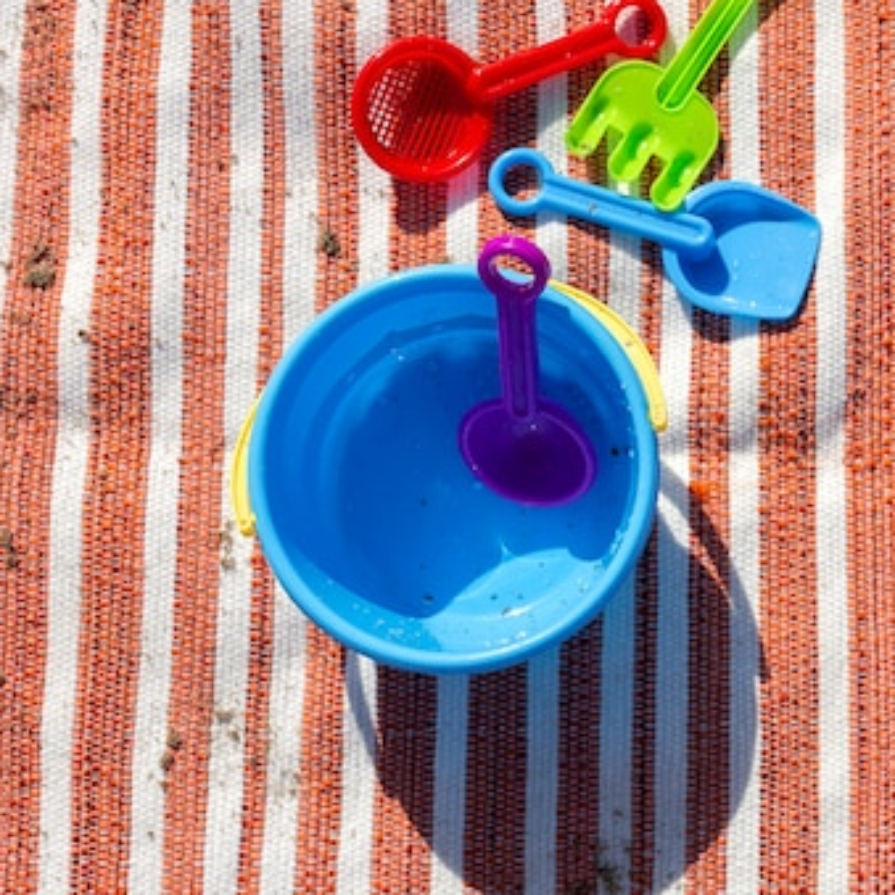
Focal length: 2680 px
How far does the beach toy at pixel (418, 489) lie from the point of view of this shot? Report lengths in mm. I'd say 1226 mm.
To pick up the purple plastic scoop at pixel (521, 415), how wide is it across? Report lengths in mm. Around 50 mm across.
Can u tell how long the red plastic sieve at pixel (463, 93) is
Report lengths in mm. It's about 154 mm long.
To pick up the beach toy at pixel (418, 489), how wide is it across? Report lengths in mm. Looks like 181 mm.
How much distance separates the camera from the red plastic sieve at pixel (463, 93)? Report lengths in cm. The depth is 125.1 cm.
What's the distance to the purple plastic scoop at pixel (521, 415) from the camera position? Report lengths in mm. It's about 1204 mm away.
